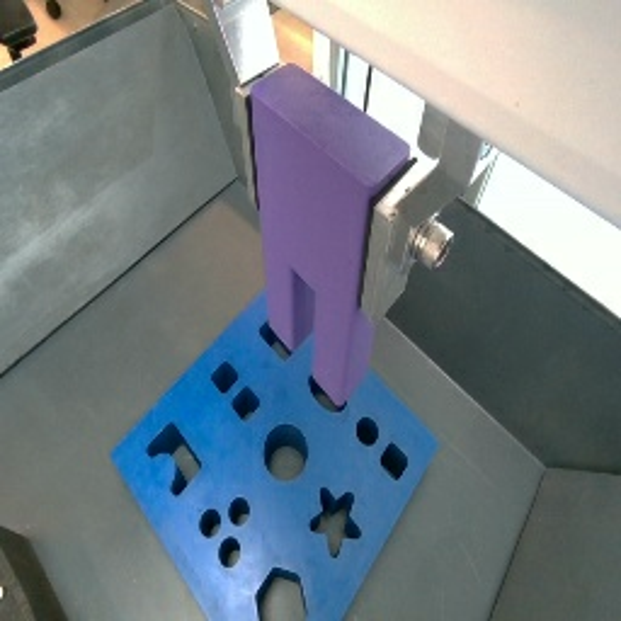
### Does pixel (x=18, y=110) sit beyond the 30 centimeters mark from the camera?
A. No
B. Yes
B

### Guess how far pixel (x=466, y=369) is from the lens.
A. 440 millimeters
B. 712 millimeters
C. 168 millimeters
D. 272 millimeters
A

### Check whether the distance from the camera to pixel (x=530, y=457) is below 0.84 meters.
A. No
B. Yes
B

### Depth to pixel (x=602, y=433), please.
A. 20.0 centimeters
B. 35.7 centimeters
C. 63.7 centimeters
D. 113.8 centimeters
B

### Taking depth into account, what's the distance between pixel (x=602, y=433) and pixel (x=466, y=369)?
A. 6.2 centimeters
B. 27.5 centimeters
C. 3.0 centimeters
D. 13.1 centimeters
D

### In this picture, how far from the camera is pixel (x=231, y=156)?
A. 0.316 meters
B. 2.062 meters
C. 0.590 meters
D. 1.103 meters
C

